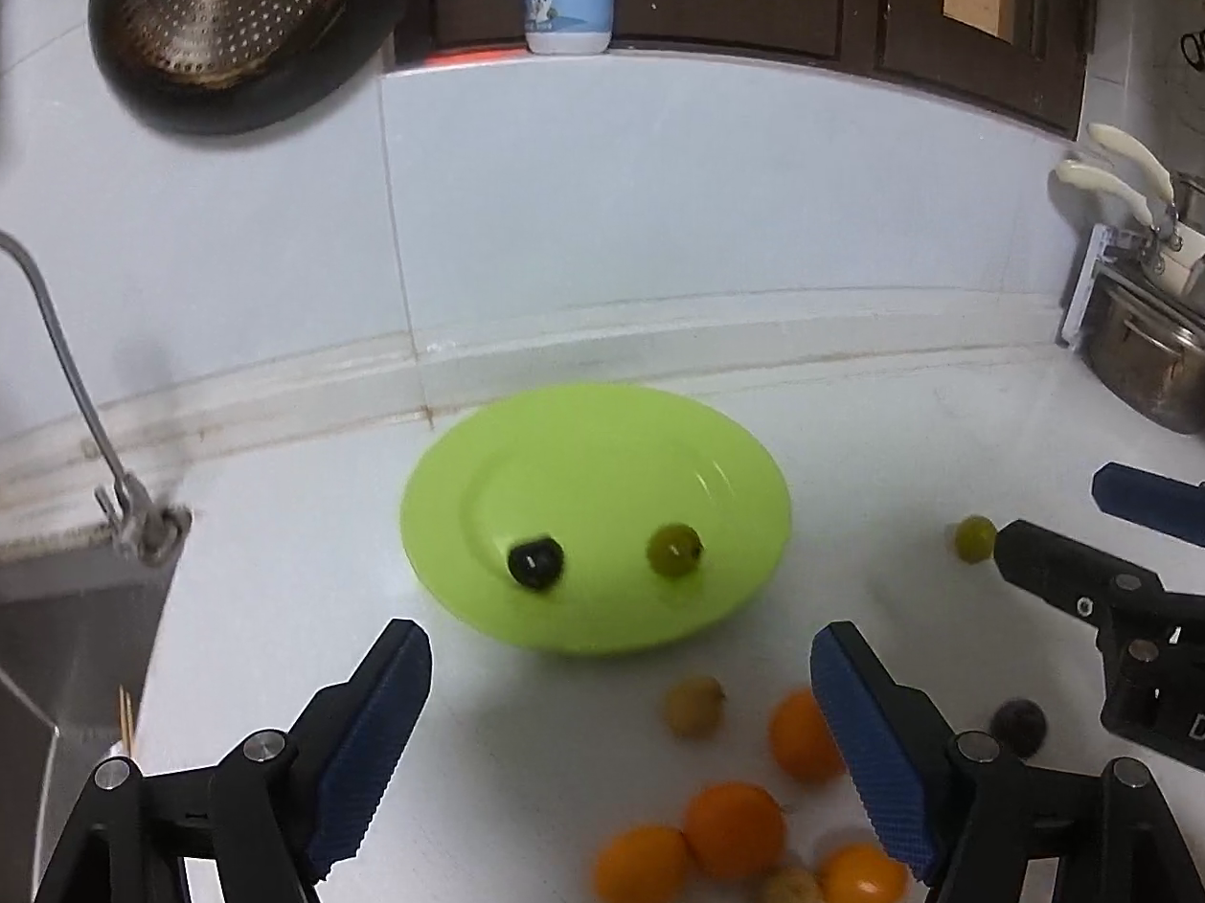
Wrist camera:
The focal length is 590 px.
Query: If I poke the dark fruit located at (1018, 723) on its left side, will it slide toward the centre of the photo?
Result: no
Query: Explaining to a person looking back at the camera: is the black fruit located at (534, 560) on their left or right relative to the dark fruit located at (1018, 723)?
Result: right
Query: In a left-right mirrored copy of the photo, which side of the black fruit located at (534, 560) is the loose green fruit located at (973, 539) on, right or left?
Result: left
